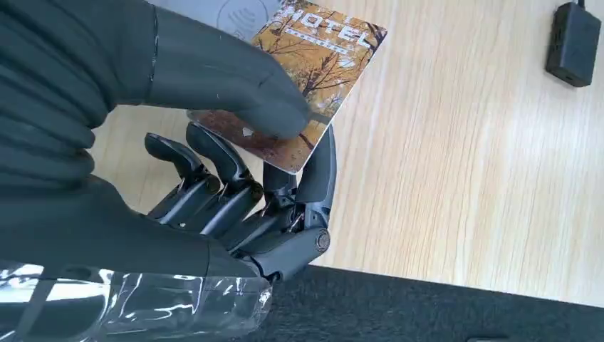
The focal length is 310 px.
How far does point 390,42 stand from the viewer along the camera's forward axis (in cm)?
25.4

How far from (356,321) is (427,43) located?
100.7 cm

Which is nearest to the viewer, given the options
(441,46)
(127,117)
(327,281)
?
(127,117)

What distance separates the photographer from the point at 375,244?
0.247 m

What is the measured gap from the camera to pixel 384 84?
251 mm

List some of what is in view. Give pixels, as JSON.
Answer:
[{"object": "card", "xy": [313, 71]}, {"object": "sensor", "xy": [214, 11]}]

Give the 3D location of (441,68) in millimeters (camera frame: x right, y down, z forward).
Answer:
(122, -93, 270)

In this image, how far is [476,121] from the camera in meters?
0.281

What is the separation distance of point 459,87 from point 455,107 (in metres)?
0.018

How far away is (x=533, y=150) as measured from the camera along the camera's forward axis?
1.003 ft

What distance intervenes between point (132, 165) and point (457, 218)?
262 millimetres

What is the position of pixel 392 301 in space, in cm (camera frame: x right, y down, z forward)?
(32.8, 46.4, 111.5)

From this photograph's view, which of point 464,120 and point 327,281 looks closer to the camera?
point 464,120

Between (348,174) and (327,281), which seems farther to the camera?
(327,281)

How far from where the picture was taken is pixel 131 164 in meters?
0.189

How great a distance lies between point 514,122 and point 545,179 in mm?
73

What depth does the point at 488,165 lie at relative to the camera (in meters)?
0.287

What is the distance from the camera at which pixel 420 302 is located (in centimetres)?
116.7
